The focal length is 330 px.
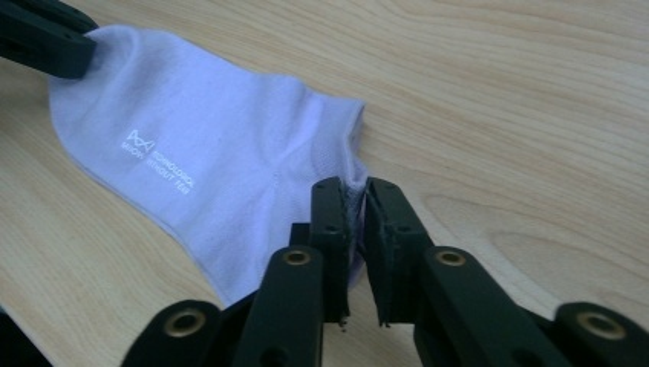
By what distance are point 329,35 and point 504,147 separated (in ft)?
0.341

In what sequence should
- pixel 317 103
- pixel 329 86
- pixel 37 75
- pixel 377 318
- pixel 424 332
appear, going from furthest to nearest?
pixel 37 75 → pixel 329 86 → pixel 317 103 → pixel 377 318 → pixel 424 332

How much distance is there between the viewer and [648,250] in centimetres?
11.6

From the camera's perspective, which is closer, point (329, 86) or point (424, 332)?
point (424, 332)

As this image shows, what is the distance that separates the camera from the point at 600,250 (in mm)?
118

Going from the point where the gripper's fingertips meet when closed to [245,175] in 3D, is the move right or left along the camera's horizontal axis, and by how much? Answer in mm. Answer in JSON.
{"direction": "left", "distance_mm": 39}

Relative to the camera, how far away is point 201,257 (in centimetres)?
11.1

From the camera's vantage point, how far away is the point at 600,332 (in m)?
0.050

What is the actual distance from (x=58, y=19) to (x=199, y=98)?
0.076 metres

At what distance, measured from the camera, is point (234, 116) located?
0.155 meters

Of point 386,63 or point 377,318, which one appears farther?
point 386,63

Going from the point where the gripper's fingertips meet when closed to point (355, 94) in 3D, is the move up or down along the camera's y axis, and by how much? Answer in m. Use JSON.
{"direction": "up", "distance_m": 0.049}

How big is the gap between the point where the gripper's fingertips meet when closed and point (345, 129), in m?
0.029

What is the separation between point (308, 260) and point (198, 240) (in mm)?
62

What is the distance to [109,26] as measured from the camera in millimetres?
169

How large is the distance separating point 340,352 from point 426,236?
0.065 metres

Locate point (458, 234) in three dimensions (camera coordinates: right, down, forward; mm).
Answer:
(51, 20, 126)

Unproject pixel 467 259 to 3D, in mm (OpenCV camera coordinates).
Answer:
(29, 16, 68)

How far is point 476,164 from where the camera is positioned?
13.7cm

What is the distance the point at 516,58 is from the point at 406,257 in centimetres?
13.4

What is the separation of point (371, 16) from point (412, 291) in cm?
15.7

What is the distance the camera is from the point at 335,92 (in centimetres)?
16.2

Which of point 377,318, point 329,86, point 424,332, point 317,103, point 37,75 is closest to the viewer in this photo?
point 424,332

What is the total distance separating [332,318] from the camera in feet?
0.253

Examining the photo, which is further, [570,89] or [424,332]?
[570,89]

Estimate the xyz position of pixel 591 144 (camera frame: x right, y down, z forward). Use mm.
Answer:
(109, -16, 134)

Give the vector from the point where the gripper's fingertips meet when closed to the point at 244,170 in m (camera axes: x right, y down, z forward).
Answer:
(-0.040, -0.012, 0.019)
